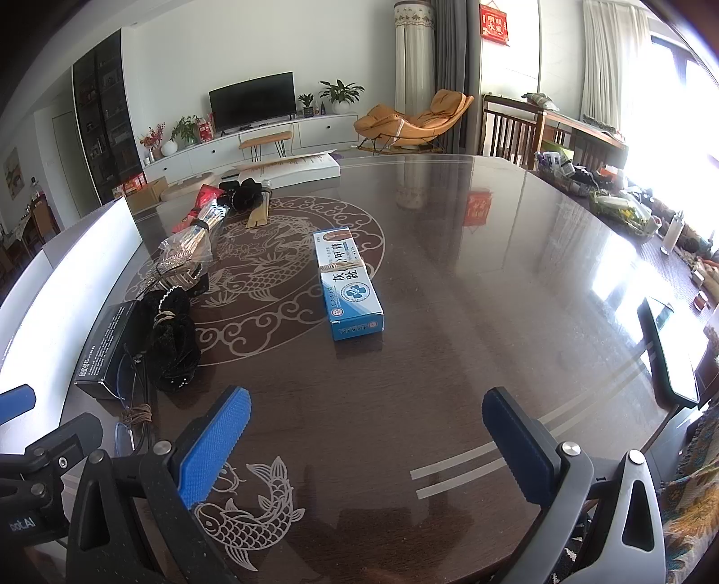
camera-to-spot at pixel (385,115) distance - 193 cm
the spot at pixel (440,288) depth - 26 cm
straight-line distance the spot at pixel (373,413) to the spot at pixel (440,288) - 14 cm
